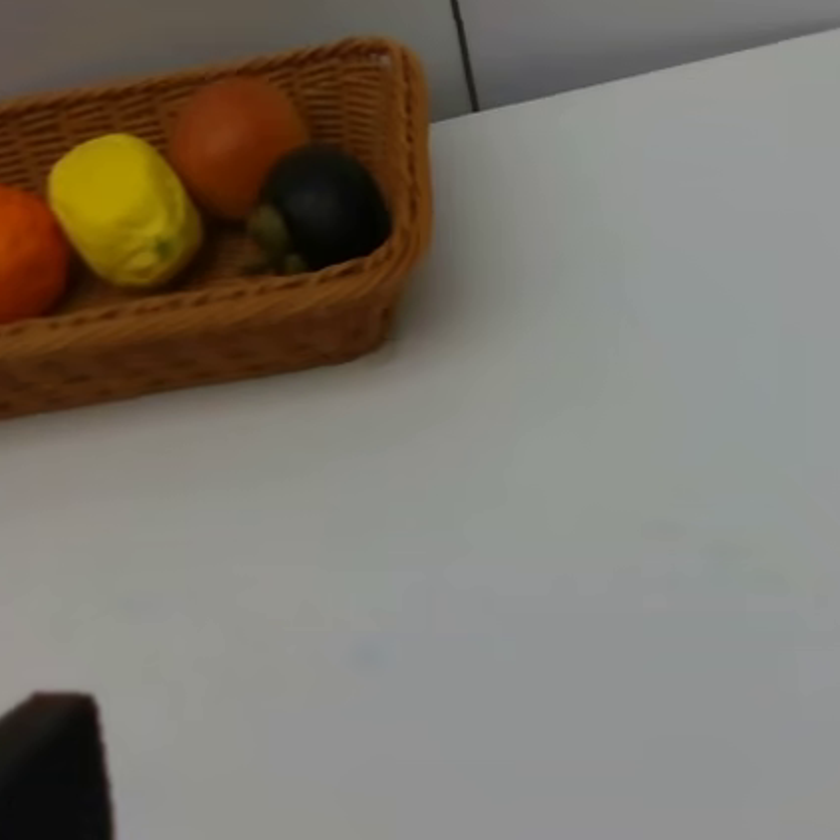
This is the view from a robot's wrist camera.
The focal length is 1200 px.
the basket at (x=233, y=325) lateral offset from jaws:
11.8 cm left
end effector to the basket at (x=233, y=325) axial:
36.4 cm
